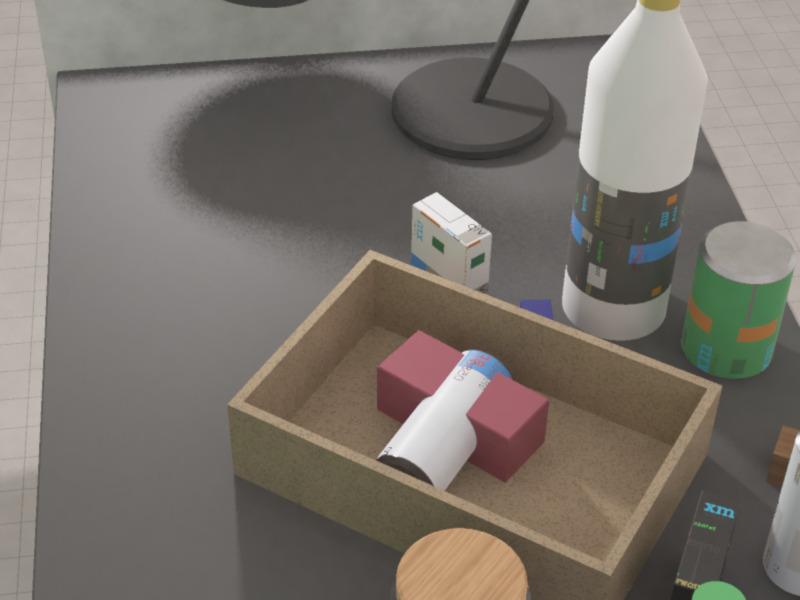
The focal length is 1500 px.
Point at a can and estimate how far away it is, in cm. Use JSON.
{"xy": [737, 299], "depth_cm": 115.0}
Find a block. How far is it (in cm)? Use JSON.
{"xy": [492, 415], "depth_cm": 110.8}
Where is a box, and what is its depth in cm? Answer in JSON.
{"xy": [450, 243], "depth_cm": 121.8}
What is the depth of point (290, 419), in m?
1.168
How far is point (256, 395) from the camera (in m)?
1.098
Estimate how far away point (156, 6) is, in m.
1.493
